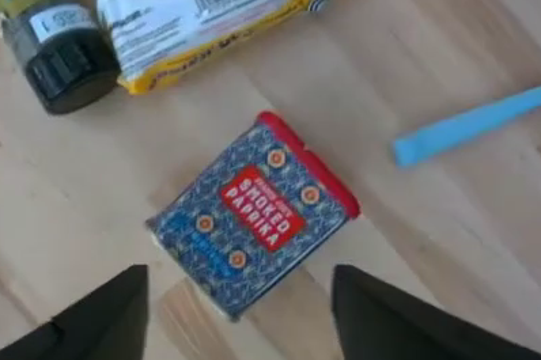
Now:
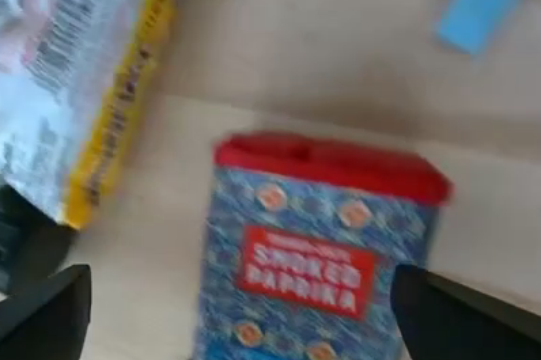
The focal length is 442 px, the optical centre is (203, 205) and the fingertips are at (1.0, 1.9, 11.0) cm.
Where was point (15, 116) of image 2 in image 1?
out of view
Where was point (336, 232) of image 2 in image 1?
[293, 198]
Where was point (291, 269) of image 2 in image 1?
[255, 202]
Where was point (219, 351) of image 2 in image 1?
[179, 223]
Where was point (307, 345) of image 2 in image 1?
[233, 250]
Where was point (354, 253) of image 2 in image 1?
[294, 215]
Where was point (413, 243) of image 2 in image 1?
[326, 229]
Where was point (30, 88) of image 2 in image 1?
out of view
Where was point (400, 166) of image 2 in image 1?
[345, 188]
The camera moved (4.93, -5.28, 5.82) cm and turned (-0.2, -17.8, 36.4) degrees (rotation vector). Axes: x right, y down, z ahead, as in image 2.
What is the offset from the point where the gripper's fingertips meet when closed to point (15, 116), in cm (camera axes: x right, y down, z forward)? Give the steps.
Same point in image 1: out of view, so can't triangulate
Depth by eye ≈ 14.6 cm
Right of the camera = (x - centre x) · depth / focal length = (15 - 203) · 14.6 / 442 = -6.2 cm
Down from the camera = (y - centre y) · depth / focal length = (116 - 205) · 14.6 / 442 = -2.9 cm
Offset = (right, down, depth) - fingertips = (-6.2, -2.9, 14.6) - (1.0, 1.9, 11.0) = (-7.2, -4.8, 3.6) cm
Between the fingers? no
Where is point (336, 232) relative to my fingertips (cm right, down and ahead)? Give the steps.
Same point in image 1: (293, 198)
Lens distortion: small
Corrected for the turn = (293, 198) rotated by (0.2, 17.8, -36.4) degrees = (415, 92)
Shift in y = 92 - 232 = -140 px
Pixels from centre = 92 - 205 = -113 px
Depth = (focal length · move down - pixels from centre · move ahead) / shift = (442 · (-5.28) - (-113) · 5.82) / (-140) = (-2333.76 - (-657.66)) / (-140) = -1676.1 / (-140) = 12.0 cm
Right of the camera = (x - centre x) · depth / focal length = (336 - 203) · 12.0 / 442 = 3.6 cm
Down from the camera = (y - centre y) · depth / focal length = (232 - 205) · 12.0 / 442 = 0.7 cm
Offset = (right, down, depth) - fingertips = (3.6, 0.7, 12.0) - (1.0, 1.9, 11.0) = (2.6, -1.2, 1.0) cm
Between the fingers? maybe
